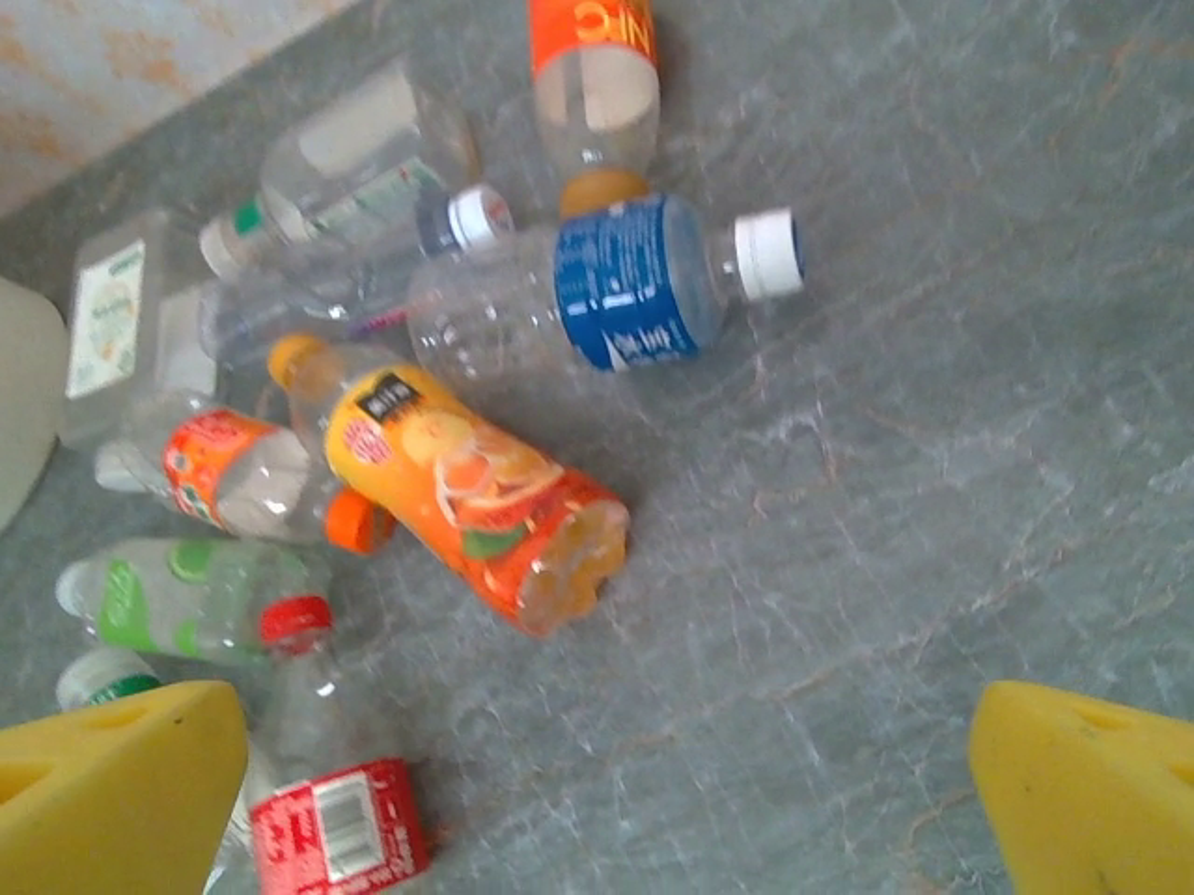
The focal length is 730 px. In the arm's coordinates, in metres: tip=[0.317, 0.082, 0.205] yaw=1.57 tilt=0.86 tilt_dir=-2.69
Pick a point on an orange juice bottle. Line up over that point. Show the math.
Orange juice bottle: at (519, 523)
Going straight down, the gripper lands at: (851, 682)
Gap right in the image ≈ -0.099 m
Gap up in the image ≈ 0.055 m
Image right, in the arm's axes = (cos(yaw), sin(yaw)) = (cos(1.57), sin(1.57)) = (0.001, 1.000)
Image up, in the arm's axes = (-sin(yaw), cos(yaw)) = (-1.000, 0.001)
Move = gap right · image right + gap up · image up = -0.099 · (0.001, 1.000) + 0.055 · (-1.000, 0.001) = (-0.055, -0.099) m
New position = tip + move = (0.317, 0.082) + (-0.055, -0.099) = (0.262, -0.017) m
Distance to move = √((-0.055)² + (-0.099)²) = 0.113 m
Lined up to begin with (within 0.02 m)? 0.113 ≥ 0.02, so no
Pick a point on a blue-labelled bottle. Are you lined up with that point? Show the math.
Blue-labelled bottle: at (627, 288)
Going straight down, the gripper lands at: (851, 682)
Gap right in the image ≈ -0.055 m
Gap up in the image ≈ 0.138 m
Image right, in the arm's axes = (cos(yaw), sin(yaw)) = (cos(1.57), sin(1.57)) = (0.001, 1.000)
Image up, in the arm's axes = (-sin(yaw), cos(yaw)) = (-1.000, 0.001)
Move = gap right · image right + gap up · image up = -0.055 · (0.001, 1.000) + 0.138 · (-1.000, 0.001) = (-0.138, -0.055) m
New position = tip + move = (0.317, 0.082) + (-0.138, -0.055) = (0.179, 0.027) m
Distance to move = √((-0.138)² + (-0.055)²) = 0.149 m
Lined up (within 0.02 m)? 0.149 ≥ 0.02, so no
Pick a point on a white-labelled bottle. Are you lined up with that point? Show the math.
White-labelled bottle: at (349, 172)
Going straight down, the gripper lands at: (851, 682)
Gap right in the image ≈ -0.214 m
Gap up in the image ≈ 0.248 m
Image right, in the arm's axes = (cos(yaw), sin(yaw)) = (cos(1.57), sin(1.57)) = (0.001, 1.000)
Image up, in the arm's axes = (-sin(yaw), cos(yaw)) = (-1.000, 0.001)
Move = gap right · image right + gap up · image up = -0.214 · (0.001, 1.000) + 0.248 · (-1.000, 0.001) = (-0.248, -0.214) m
New position = tip + move = (0.317, 0.082) + (-0.248, -0.214) = (0.069, -0.132) m
Distance to move = √((-0.248)² + (-0.214)²) = 0.328 m
Lined up (within 0.02 m)? 0.328 ≥ 0.02, so no
